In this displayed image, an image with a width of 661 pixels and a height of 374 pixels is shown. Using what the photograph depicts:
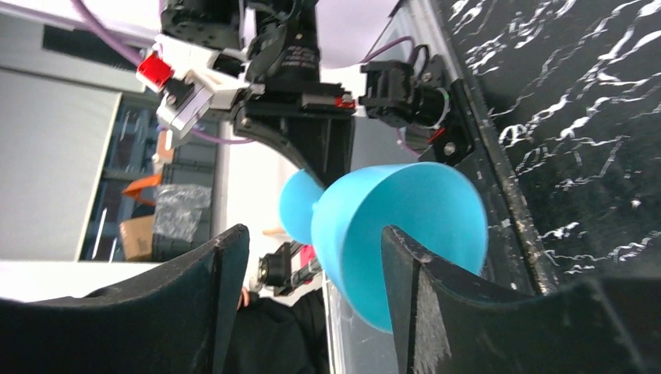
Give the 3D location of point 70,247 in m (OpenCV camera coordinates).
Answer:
(-1.786, 0.390, 2.290)

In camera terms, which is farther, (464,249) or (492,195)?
(492,195)

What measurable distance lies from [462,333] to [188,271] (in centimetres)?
6.7

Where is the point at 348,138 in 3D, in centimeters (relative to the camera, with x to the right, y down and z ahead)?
(1.5, -4.8, 31.0)

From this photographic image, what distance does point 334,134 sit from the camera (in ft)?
0.999

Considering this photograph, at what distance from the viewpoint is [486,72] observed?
47.2 cm

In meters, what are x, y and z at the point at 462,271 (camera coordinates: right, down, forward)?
(0.035, 0.022, 0.090)

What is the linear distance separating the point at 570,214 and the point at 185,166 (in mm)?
2350

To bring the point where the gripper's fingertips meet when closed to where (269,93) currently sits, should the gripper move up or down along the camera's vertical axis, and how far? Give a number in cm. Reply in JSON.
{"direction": "up", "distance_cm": 9.4}

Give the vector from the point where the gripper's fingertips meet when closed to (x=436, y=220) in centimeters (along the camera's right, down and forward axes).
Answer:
(6.9, 0.0, 4.6)

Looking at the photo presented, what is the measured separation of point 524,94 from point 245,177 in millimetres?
2200

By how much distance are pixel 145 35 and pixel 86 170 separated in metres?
2.359

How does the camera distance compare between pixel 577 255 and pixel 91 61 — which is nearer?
pixel 577 255

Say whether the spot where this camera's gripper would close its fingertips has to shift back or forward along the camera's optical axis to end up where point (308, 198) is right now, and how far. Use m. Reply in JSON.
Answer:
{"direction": "forward", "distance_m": 0.160}

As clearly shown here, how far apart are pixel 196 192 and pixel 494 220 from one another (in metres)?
2.111

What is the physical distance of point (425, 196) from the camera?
192 millimetres

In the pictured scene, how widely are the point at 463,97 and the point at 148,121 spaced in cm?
297.7

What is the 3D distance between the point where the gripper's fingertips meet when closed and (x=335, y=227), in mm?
18

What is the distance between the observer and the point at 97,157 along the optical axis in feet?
8.501

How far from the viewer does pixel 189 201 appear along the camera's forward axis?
7.220 feet

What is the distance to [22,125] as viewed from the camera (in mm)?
2457

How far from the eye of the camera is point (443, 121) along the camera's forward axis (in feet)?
1.729

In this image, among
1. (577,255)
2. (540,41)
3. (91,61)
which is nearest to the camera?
(577,255)

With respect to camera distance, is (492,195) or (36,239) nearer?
(492,195)

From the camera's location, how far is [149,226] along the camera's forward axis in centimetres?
221.5

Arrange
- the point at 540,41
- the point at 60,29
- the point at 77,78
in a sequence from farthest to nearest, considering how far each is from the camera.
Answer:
the point at 77,78 → the point at 60,29 → the point at 540,41

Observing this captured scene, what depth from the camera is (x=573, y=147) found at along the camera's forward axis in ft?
1.158
